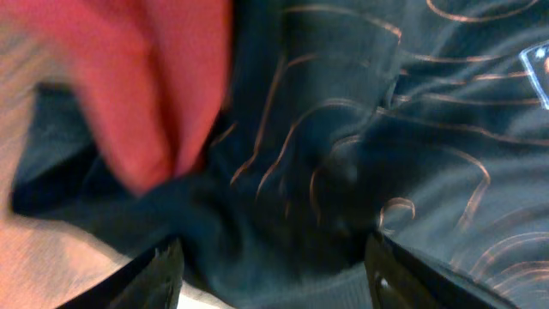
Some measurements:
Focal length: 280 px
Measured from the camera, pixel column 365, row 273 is 10.0 centimeters away.
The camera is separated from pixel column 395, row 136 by 9.5 centimeters.
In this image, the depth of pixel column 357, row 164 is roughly 9.6 centimeters.
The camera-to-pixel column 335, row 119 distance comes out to 9.0 centimeters.
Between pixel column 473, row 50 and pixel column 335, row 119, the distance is 4.9 centimeters.
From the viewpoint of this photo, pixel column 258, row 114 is 9.2 centimeters away.
